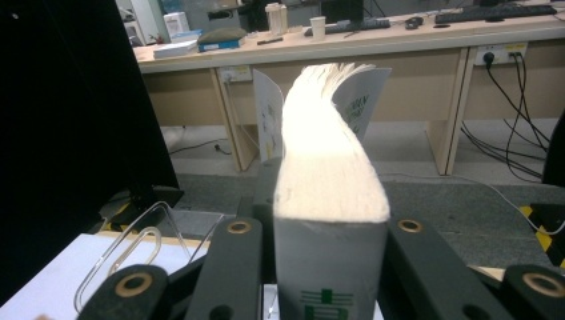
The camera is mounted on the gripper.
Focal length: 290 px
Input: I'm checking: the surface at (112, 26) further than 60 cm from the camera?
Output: yep
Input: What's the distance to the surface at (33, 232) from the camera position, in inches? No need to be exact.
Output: 48 in
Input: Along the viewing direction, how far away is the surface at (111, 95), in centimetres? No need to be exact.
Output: 129 cm
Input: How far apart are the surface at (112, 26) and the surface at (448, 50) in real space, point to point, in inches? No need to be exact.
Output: 55 in
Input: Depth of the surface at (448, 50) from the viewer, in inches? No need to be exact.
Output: 49 in
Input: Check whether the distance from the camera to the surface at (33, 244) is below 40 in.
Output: nope
